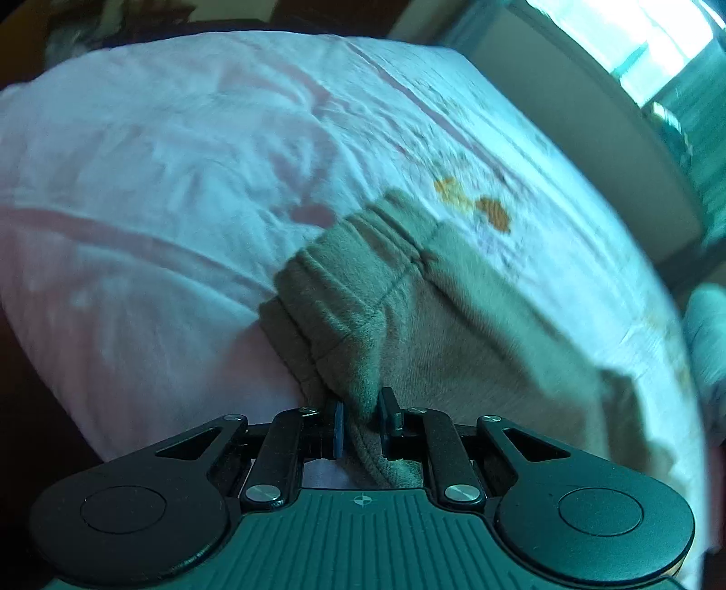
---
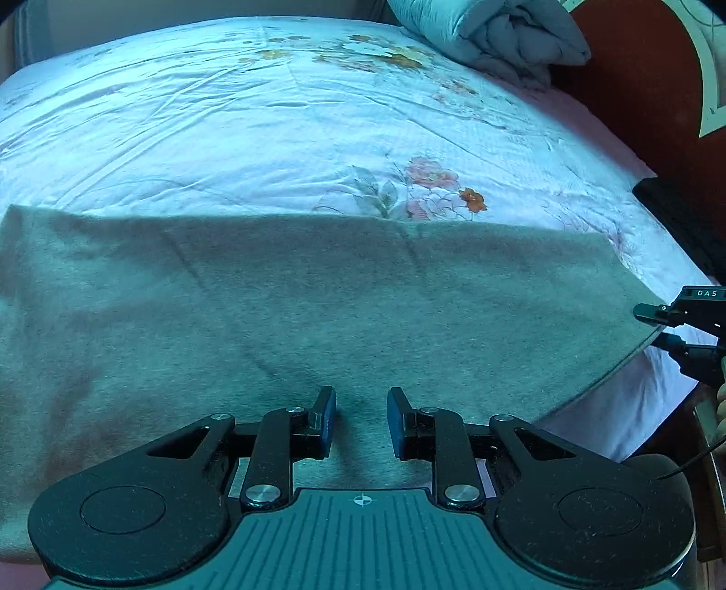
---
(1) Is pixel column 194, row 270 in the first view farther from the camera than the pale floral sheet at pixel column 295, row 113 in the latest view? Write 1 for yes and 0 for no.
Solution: 0
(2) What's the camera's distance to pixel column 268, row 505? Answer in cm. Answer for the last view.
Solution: 5.8 centimeters
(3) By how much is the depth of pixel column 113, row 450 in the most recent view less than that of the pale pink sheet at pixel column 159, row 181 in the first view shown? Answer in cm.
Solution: 5.1 centimeters
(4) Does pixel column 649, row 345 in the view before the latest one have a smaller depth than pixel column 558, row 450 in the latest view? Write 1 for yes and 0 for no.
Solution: 0
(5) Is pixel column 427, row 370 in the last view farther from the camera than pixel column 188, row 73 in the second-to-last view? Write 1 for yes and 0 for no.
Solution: 0
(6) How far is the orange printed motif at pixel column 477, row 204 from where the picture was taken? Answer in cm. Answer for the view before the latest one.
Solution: 38.5 centimeters
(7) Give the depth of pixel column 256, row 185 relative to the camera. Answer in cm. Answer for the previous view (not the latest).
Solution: 21.7 centimeters
